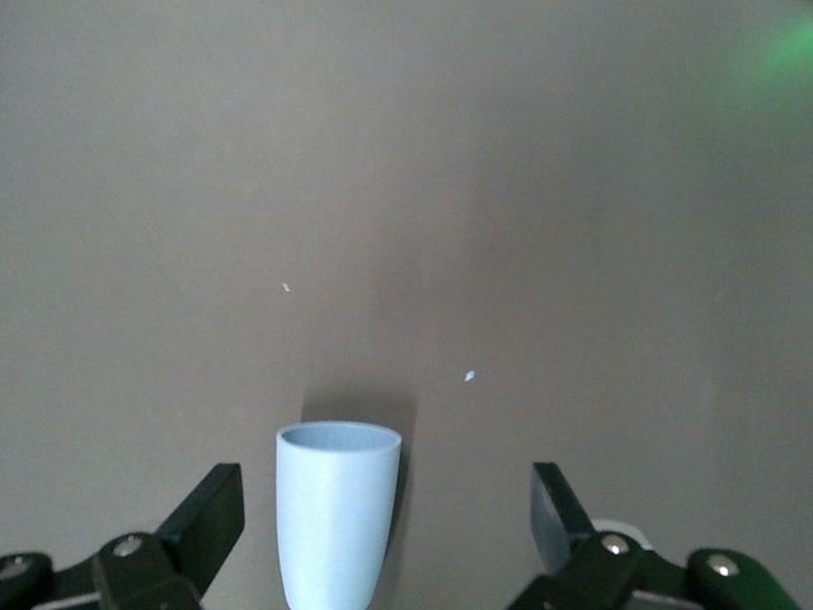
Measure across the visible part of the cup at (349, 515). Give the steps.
Real span ≈ 6.9 cm
Edges: (276, 515), (393, 515)
Apparent span = 393 - 276 = 117 px
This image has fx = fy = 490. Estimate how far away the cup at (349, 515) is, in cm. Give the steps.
Distance from the camera = focal length * real span / apparent span = 490 * 6.9 / 117 = 28.9 cm
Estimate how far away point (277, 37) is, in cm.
38.0
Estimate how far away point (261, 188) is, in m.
0.364
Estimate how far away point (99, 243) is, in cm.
34.5
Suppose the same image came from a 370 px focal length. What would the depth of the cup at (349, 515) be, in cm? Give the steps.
Distance from the camera = focal length * real span / apparent span = 370 * 6.9 / 117 = 21.8 cm
